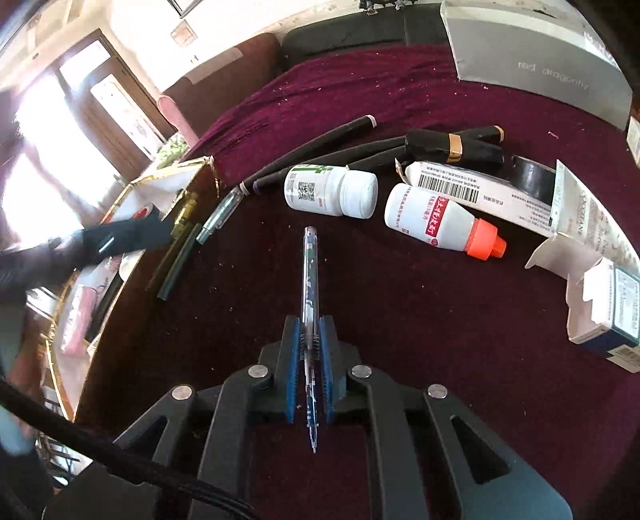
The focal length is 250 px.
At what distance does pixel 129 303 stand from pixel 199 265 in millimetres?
74

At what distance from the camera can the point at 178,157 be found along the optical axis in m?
1.67

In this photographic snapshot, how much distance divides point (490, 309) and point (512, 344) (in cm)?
2.2

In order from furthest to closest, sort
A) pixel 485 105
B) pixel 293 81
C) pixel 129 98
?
pixel 129 98 → pixel 293 81 → pixel 485 105

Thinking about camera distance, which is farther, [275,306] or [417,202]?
[275,306]

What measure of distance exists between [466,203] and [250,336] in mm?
148

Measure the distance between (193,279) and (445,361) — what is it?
7.60 inches

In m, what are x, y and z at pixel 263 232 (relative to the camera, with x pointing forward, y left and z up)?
(0.188, 0.035, 0.023)

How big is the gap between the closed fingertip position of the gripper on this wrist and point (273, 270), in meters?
0.05

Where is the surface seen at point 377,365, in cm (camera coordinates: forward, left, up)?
(10.6, -3.3, -4.9)

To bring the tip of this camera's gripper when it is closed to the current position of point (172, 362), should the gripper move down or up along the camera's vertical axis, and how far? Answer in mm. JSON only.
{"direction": "down", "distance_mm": 40}

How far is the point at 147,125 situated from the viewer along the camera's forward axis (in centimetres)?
222.2

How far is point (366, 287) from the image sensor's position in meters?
0.13

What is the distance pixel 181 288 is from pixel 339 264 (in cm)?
14.0

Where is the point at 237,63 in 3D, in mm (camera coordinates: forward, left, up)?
(1066, 425, 1190)

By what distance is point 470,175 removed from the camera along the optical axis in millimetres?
113

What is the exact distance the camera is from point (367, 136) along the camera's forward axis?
0.668 ft

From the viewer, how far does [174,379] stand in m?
0.15

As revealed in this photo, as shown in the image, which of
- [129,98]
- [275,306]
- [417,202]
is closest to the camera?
[417,202]

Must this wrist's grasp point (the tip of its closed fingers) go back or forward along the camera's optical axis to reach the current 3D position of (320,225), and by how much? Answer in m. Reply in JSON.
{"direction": "forward", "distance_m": 0.038}

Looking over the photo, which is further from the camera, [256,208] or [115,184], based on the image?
[115,184]

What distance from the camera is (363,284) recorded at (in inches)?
5.18

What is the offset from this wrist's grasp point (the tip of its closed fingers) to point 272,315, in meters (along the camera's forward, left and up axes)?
(0.015, 0.023, 0.005)

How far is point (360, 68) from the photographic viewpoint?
33.1 cm

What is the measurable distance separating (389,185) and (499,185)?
78mm

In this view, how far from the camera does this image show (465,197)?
11.2cm

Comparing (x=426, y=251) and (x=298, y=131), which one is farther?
(x=298, y=131)
